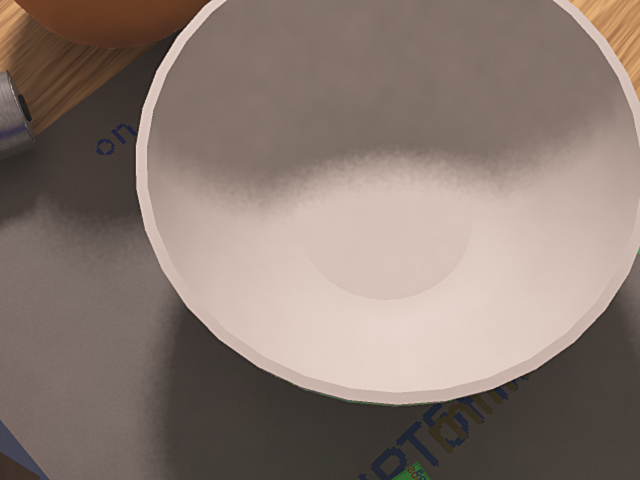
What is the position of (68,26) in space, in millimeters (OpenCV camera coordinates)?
(-76, -65, 326)

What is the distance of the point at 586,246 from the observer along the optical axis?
307 mm

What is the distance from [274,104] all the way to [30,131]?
7.7 cm

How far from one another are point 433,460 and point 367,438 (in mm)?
20

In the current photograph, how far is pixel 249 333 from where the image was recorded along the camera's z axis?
29.8 centimetres

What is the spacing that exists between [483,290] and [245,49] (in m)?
0.103

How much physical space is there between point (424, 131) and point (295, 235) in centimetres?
5.5

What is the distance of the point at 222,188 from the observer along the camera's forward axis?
328 millimetres

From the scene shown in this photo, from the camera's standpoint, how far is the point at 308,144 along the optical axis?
345 millimetres

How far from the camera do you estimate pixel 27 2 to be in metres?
0.324

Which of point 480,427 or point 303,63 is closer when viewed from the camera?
point 480,427

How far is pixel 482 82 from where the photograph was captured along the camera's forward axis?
339 millimetres

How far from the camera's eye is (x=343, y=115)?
348mm

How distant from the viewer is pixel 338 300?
326 millimetres

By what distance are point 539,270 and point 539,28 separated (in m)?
0.072

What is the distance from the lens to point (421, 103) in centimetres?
34.7

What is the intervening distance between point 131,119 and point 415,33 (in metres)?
0.097

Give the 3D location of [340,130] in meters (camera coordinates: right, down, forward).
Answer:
(0.007, -0.035, 0.347)

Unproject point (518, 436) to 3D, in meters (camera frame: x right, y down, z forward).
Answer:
(0.058, 0.058, 0.316)

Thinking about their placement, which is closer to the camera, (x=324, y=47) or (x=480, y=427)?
(x=480, y=427)
